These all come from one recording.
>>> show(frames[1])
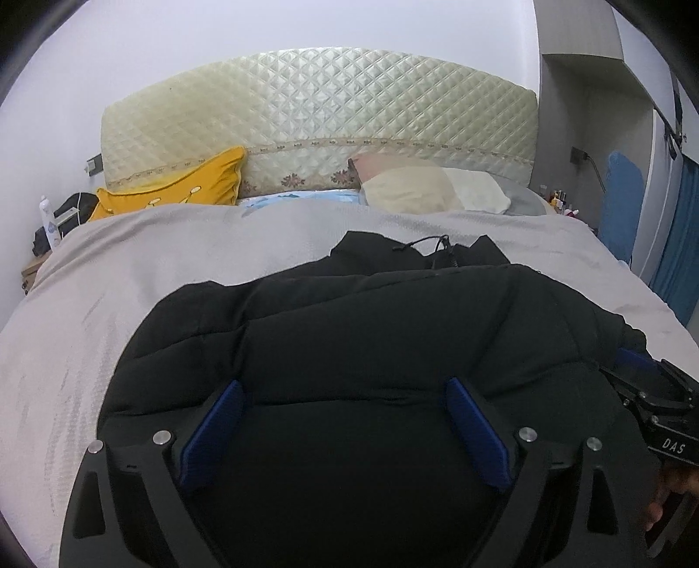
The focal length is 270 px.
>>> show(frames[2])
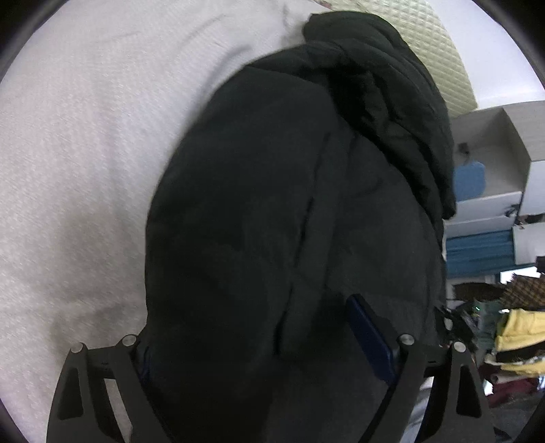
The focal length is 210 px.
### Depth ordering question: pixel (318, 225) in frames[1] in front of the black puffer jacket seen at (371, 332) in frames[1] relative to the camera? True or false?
false

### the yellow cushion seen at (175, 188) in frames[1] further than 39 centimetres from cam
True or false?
true

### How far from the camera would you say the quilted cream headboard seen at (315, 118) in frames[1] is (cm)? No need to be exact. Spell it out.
sixty-seven centimetres

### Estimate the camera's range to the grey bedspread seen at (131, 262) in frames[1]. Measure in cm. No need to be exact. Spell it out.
thirty-six centimetres

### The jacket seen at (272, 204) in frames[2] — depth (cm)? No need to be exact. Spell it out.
ten centimetres

